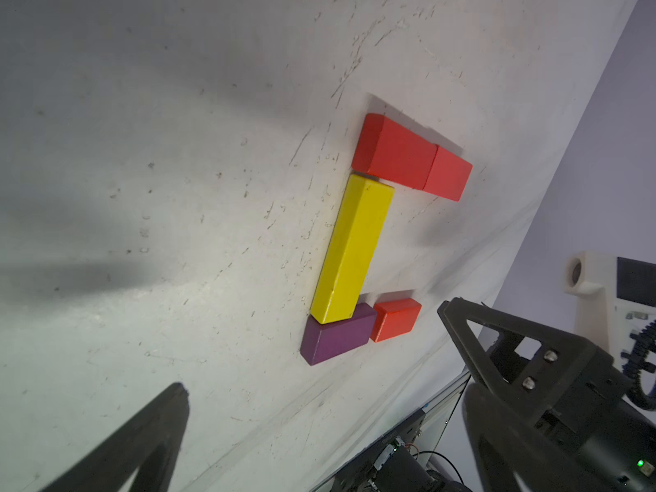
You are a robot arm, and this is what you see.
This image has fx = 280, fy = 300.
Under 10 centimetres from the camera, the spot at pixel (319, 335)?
No.
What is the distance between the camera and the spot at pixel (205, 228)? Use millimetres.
That's 119 millimetres.
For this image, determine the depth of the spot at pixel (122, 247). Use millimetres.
The camera is 103 millimetres from the spot at pixel (122, 247).
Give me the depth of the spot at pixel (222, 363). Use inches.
Close to 6.1 inches.
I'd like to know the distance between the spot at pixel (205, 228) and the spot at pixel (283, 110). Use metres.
Estimated: 0.059 metres.
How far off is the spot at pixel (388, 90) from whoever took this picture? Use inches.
Maybe 6.0 inches.
